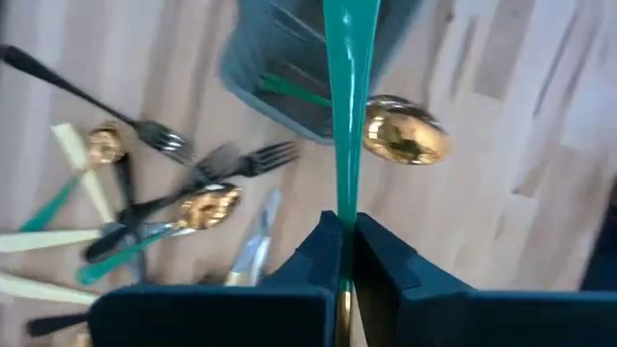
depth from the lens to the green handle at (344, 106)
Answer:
Depth: 8.8 cm.
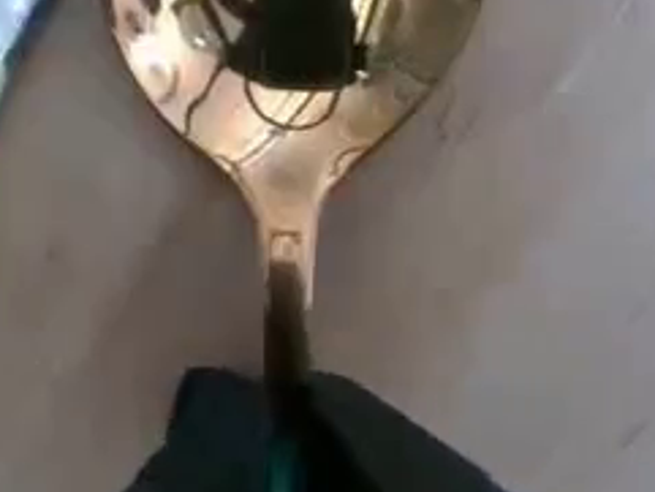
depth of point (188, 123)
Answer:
Depth: 10.0 cm.
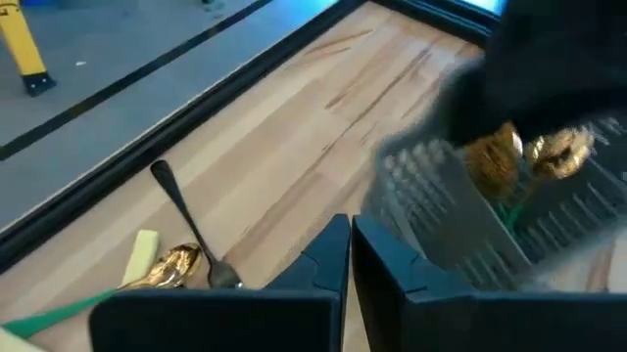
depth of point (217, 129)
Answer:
Depth: 38.4 cm.
